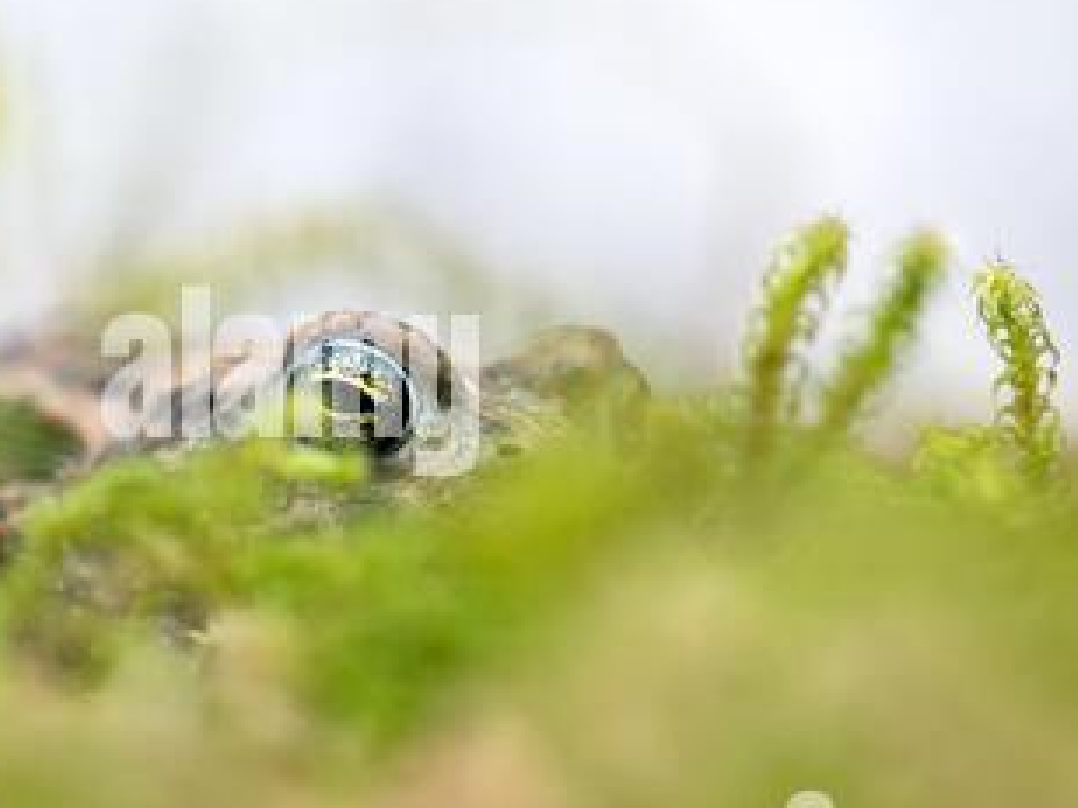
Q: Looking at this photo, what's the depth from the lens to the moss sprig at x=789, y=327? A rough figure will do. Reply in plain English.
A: Its depth is about 0.17 m.
